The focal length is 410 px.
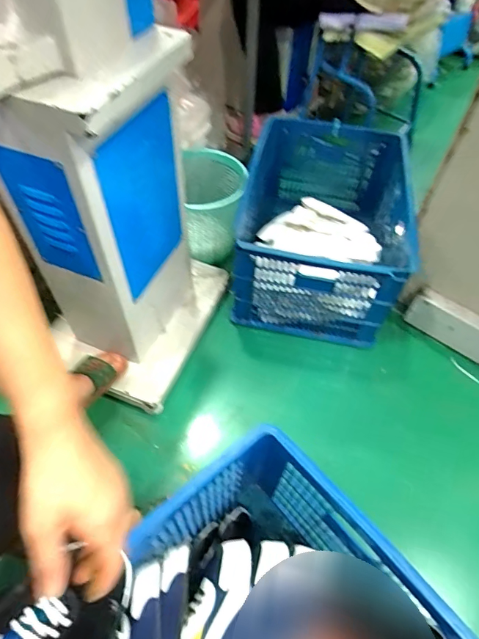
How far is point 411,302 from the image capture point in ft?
3.724

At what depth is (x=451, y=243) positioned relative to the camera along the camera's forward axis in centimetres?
105.5

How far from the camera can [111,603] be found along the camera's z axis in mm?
504

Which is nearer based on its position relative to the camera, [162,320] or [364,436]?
[364,436]

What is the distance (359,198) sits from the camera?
1375 millimetres

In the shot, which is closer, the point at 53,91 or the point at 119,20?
the point at 53,91

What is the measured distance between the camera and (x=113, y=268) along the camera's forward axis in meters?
0.719

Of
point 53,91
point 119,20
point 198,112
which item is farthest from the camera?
point 198,112

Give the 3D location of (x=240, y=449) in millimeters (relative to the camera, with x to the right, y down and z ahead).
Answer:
(1, 205, 646)

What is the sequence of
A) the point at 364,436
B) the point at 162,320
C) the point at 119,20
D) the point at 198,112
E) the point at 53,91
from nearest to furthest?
1. the point at 53,91
2. the point at 119,20
3. the point at 364,436
4. the point at 162,320
5. the point at 198,112

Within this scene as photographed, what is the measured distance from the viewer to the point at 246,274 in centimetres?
97.3

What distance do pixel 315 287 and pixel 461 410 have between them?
1.535 ft

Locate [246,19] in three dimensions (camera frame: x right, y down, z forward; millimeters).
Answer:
(20, -925, 1245)

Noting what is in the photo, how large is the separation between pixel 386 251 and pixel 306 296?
0.899ft

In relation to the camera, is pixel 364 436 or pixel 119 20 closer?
pixel 119 20

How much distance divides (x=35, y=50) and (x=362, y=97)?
1492mm

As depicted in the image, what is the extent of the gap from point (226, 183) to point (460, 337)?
788mm

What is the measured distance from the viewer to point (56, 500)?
0.301 meters

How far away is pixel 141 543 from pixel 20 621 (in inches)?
6.61

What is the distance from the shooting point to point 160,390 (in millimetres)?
953

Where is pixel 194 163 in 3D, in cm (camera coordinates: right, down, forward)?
(-13.6, -46.9, 121.6)

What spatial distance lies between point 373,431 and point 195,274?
2.025 feet

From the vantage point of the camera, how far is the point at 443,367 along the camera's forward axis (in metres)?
1.078
